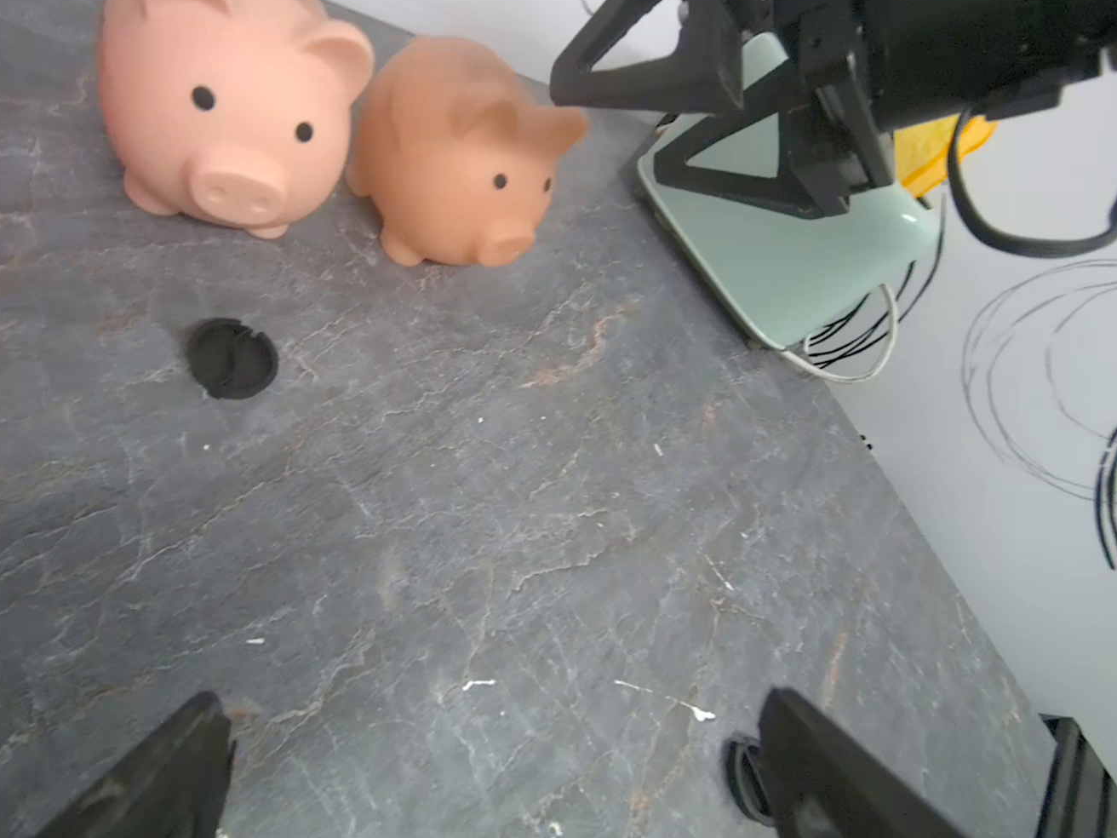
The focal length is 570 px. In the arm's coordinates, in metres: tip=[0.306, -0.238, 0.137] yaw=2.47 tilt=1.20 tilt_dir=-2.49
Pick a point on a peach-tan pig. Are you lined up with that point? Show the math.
Peach-tan pig: at (461, 150)
Spot straight below the gripper: (271, 780)
Error right in the picture ≈ 0.013 m
Error up in the picture ≈ 0.235 m
Picture right, in the arm's axes = (cos(yaw), sin(yaw)) = (cos(2.47), sin(2.47)) = (-0.783, 0.622)
Picture up, in the arm's axes = (-sin(yaw), cos(yaw)) = (-0.622, -0.783)
Move = error right * picture right + error up * picture up = 0.013 * (-0.783, 0.622) + 0.235 * (-0.622, -0.783) = (-0.156, -0.176) m
Target = tip + move = (0.306, -0.238) + (-0.156, -0.176) = (0.150, -0.414) m
Length of the move = sqrt((-0.156)^2 + (-0.176)^2) = 0.235 m
Lined up (within 0.02 m)? 0.235 >= 0.02, so no
